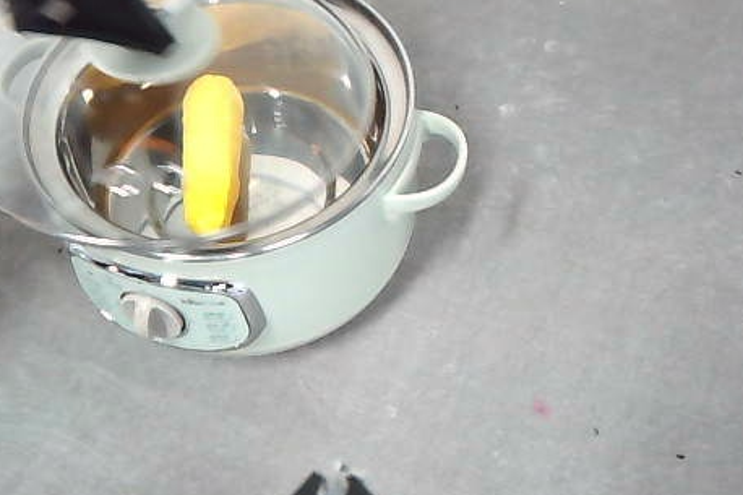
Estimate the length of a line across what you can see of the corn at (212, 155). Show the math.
True size: about 3.9 cm
Edge pixels: (182, 155), (242, 155)
Apparent size = 242 - 182 = 60 px
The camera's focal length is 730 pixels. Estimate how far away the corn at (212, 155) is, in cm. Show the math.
Distance from the camera = focal length * true size / apparent size = 730 * 3.9 / 60 = 47.5 cm
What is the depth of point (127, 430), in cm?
49.4
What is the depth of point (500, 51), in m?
0.629
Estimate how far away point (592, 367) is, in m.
0.496
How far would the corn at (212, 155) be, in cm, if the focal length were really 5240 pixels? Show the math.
Distance from the camera = focal length * true size / apparent size = 5240 * 3.9 / 60 = 340.6 cm
